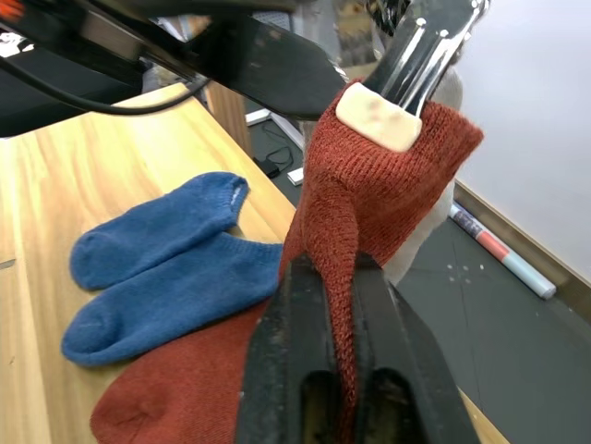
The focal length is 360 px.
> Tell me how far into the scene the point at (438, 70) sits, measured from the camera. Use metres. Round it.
0.08 m
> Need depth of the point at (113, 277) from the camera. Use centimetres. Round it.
31 cm
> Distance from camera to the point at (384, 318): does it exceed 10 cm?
no
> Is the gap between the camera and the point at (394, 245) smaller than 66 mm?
no
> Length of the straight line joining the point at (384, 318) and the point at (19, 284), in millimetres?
379 mm
